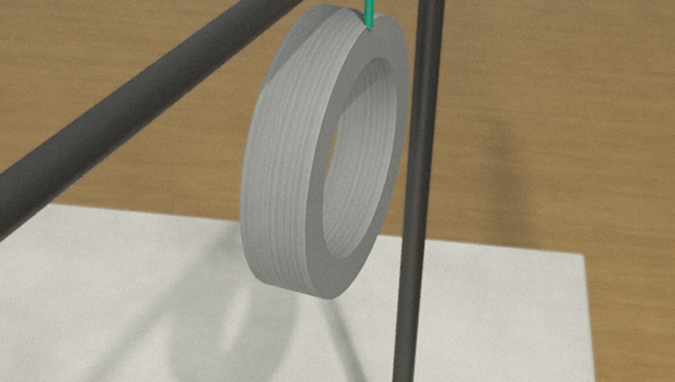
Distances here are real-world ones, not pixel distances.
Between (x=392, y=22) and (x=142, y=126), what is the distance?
0.608ft

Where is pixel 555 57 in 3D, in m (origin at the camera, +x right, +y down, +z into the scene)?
(0.586, -0.359, 3.174)

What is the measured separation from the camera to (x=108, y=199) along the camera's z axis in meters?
2.478

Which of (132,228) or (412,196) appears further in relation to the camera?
(132,228)

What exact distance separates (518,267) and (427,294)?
2.77 inches

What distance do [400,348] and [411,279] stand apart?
1.57 inches

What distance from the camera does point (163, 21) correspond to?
330.7cm

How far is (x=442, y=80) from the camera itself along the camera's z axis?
302.8 cm

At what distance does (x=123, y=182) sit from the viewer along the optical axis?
253.9 centimetres

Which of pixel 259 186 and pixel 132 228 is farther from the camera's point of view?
pixel 132 228

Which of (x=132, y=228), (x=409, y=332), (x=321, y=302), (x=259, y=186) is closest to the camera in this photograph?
(x=259, y=186)

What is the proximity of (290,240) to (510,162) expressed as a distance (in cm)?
230.9

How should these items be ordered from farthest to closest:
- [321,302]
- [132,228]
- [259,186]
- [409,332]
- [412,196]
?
[132,228] > [321,302] > [409,332] > [412,196] > [259,186]

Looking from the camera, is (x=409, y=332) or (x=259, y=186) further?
(x=409, y=332)

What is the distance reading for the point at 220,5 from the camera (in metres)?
3.415

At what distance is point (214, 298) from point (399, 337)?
21.4 centimetres

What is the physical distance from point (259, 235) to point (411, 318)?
163 millimetres

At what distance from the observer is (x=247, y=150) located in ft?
1.281

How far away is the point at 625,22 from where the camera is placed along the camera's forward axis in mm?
3401

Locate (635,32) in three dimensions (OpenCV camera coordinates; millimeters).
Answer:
(846, -451, 3343)

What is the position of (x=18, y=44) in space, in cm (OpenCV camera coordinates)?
(-85.0, -39.2, 314.2)

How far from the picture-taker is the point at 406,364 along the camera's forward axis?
1.831 ft

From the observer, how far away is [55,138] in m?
0.245
